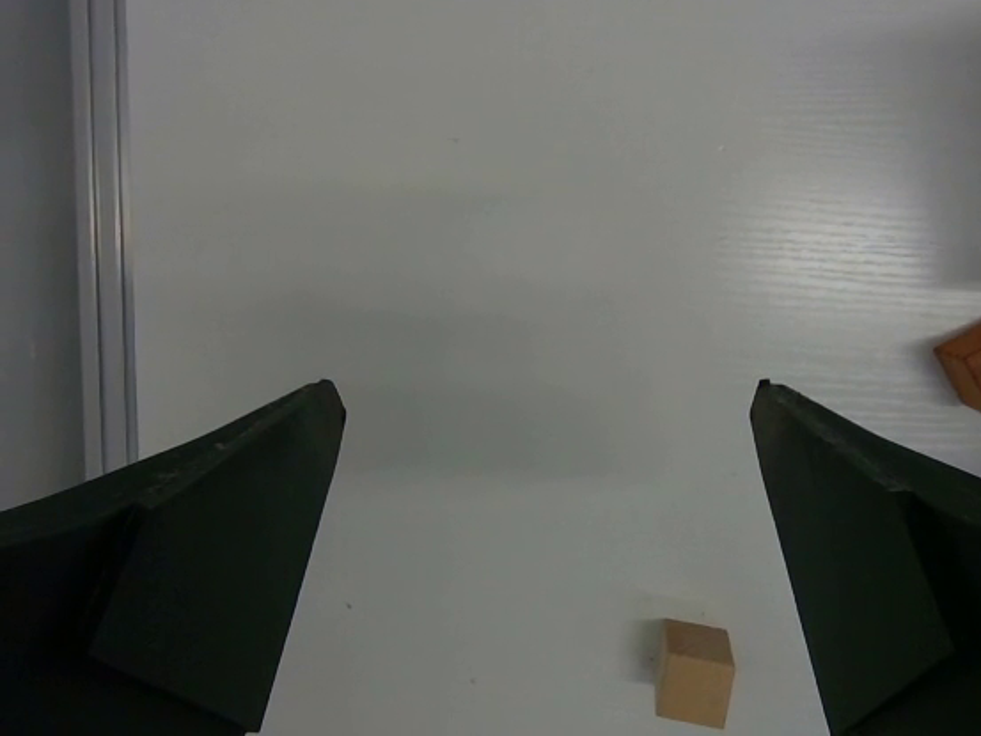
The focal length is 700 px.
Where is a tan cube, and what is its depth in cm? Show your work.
Pixel: (696, 660)
Endpoints: (659, 667), (732, 680)
Size in the image = sqrt((732 - 659)^2 + (680 - 667)^2) = 74 px
Actual size ≈ 3.1 cm
Distance from the camera = focal length * actual size / size in the image = 700 * 3.1 / 74 = 29.3 cm
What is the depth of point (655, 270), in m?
0.305
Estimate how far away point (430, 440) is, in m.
0.322
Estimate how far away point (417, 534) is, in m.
0.326
